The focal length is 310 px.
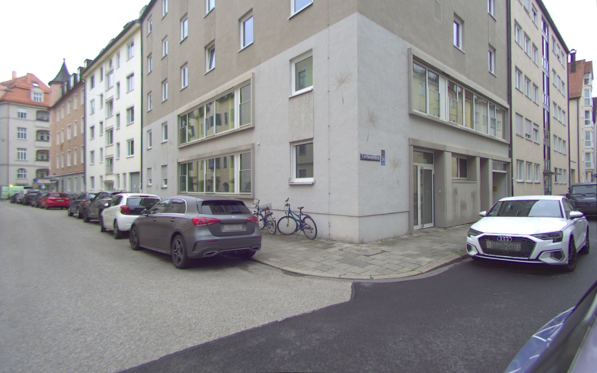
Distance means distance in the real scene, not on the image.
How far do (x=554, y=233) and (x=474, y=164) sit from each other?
28.8 feet

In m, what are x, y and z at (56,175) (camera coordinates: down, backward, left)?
(-1.05, -46.30, 35.65)

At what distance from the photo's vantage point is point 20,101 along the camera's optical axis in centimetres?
6066

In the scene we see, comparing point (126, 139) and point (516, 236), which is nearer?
point (516, 236)

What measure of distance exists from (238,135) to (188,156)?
16.7 feet

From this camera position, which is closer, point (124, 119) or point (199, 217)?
point (199, 217)

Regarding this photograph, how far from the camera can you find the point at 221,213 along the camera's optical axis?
6139mm

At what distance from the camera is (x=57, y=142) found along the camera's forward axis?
153ft

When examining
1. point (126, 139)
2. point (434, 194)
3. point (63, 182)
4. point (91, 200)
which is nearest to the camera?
point (434, 194)

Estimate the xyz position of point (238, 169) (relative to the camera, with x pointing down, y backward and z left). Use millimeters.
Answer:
(-540, -13259, 2423)

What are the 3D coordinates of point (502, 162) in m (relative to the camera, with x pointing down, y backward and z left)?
(-1.03, -15.97, -10.75)

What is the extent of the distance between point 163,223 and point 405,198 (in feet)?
23.6

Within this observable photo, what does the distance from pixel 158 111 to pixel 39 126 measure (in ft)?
197

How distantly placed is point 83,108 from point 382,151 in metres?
39.3

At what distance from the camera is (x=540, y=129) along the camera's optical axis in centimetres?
2266

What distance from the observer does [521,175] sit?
19.1 m

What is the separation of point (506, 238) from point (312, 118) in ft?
19.4

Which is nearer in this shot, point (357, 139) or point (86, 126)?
point (357, 139)

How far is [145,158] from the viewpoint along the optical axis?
23.8m

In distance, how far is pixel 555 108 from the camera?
25703 millimetres

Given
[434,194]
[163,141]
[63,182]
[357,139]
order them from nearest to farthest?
[357,139], [434,194], [163,141], [63,182]

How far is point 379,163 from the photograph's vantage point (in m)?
9.00

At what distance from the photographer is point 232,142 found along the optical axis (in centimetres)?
1358
